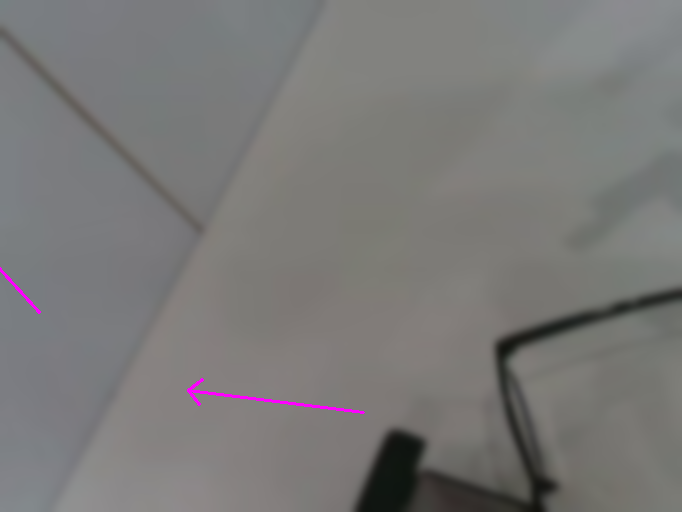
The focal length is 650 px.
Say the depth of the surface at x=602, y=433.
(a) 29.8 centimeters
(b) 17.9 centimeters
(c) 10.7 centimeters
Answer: a
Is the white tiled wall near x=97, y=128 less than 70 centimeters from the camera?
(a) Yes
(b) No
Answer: a
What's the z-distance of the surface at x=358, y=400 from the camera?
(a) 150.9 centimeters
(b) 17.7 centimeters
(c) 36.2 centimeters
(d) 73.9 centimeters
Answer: c
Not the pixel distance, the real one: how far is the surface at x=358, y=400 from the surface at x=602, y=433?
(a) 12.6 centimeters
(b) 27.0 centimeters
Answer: a
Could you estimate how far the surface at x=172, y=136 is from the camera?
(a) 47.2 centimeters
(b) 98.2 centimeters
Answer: a
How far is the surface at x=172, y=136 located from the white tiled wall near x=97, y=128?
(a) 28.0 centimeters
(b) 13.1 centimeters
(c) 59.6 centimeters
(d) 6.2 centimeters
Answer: d
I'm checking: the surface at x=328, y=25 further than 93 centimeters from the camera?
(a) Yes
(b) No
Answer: b
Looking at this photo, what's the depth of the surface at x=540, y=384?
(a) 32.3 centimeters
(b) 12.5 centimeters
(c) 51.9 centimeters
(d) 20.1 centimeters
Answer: a
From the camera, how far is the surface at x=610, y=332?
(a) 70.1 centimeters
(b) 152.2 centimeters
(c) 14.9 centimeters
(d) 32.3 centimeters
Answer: d
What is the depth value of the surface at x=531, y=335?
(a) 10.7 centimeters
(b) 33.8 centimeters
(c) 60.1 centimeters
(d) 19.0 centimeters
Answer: b
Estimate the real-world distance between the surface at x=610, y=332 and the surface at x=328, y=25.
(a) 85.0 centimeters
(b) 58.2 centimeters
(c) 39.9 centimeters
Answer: c
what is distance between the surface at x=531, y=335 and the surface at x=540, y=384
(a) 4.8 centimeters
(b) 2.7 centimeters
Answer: b
